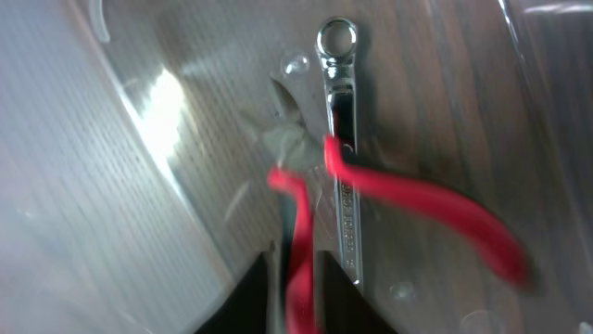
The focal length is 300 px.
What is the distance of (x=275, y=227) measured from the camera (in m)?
0.148

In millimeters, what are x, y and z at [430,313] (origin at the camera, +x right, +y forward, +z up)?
(69, 151, -75)

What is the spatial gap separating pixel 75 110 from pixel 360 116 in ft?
0.450

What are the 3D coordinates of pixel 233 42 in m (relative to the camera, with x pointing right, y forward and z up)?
(-0.026, 0.130, 0.053)

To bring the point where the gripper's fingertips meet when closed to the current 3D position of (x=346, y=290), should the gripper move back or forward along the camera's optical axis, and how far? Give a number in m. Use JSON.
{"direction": "back", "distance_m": 0.025}

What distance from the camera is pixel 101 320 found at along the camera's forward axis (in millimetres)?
176

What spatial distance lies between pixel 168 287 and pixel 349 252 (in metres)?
0.101

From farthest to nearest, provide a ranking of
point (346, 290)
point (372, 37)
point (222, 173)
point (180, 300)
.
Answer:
point (180, 300), point (222, 173), point (372, 37), point (346, 290)

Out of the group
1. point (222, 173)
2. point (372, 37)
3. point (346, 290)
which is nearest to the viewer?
point (346, 290)

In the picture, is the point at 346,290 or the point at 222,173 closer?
the point at 346,290

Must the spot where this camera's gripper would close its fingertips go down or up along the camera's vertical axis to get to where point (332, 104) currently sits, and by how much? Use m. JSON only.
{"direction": "up", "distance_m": 0.061}

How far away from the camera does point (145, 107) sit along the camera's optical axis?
142 millimetres

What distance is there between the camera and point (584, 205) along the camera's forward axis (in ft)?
0.433

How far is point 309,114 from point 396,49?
44mm

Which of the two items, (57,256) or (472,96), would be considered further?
(57,256)

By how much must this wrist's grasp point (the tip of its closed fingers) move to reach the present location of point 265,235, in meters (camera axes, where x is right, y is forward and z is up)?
(-0.014, 0.055, 0.000)

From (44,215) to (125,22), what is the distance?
11.4 centimetres

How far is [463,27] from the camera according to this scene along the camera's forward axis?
0.393ft

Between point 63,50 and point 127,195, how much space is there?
74 millimetres

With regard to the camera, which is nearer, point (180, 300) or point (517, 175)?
point (517, 175)

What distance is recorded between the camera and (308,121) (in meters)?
0.134

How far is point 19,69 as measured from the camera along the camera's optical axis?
5.69 inches

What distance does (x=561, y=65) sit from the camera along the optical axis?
0.120 meters

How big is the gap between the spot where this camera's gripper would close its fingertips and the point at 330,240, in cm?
5.2

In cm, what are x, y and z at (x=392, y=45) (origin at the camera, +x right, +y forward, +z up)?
(4.1, 12.4, 5.0)

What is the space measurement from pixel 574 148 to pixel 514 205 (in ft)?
0.107

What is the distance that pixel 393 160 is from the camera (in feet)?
0.442
